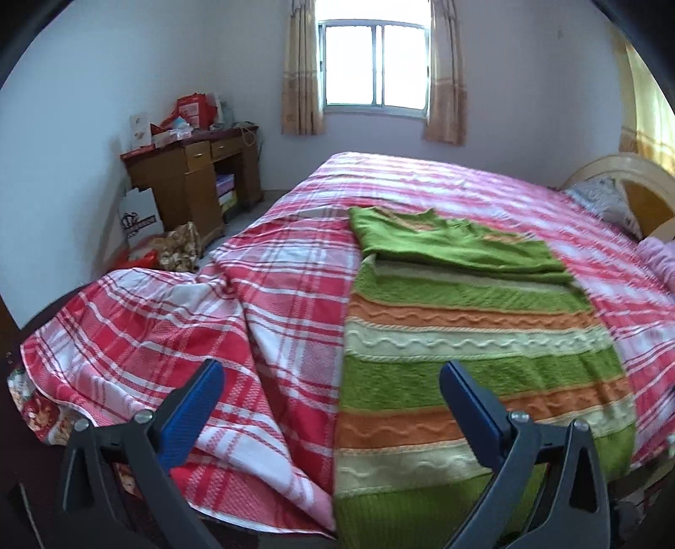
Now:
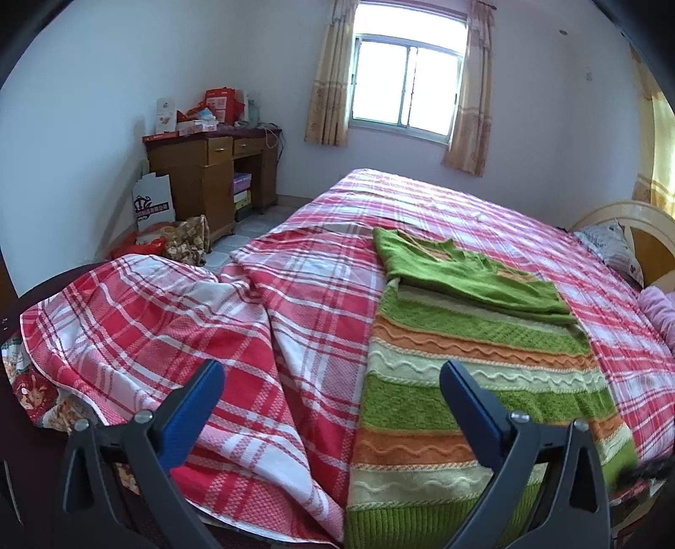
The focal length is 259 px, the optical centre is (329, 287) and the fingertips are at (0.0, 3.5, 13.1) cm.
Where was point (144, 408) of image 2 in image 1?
[135, 411]
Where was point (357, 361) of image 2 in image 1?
[335, 343]
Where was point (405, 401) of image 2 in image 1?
[387, 379]
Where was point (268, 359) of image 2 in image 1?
[243, 351]
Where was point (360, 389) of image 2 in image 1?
[339, 371]
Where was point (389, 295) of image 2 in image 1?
[364, 272]
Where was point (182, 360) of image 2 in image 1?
[164, 363]
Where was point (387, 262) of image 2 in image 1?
[362, 240]
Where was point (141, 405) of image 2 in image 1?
[128, 409]
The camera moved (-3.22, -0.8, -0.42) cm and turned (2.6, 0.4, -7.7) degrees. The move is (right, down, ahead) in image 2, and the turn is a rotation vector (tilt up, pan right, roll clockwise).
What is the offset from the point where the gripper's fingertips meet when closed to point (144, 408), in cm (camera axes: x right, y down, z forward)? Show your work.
In image 1: (135, 411)
Lens distortion: too large to triangulate
Depth by eye ≈ 14.4 cm
Right of the camera ≈ -14.1 cm
Down from the camera ≈ 9.2 cm
Offset = (right, down, depth) − fingertips = (-14.1, 9.2, 14.4) − (0.0, 3.5, 13.1) = (-14.1, 5.7, 1.3) cm
Would the fingertips close on that exact spot? no
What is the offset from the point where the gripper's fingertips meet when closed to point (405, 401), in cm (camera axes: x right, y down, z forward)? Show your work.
In image 1: (387, 379)
Lens distortion: too large to triangulate
Depth by eye ≈ 21.4 cm
Right of the camera ≈ 7.0 cm
Down from the camera ≈ 10.5 cm
Offset = (right, down, depth) − fingertips = (7.0, 10.5, 21.4) − (0.0, 3.5, 13.1) = (7.0, 7.0, 8.3) cm
Would the fingertips close on that exact spot? no
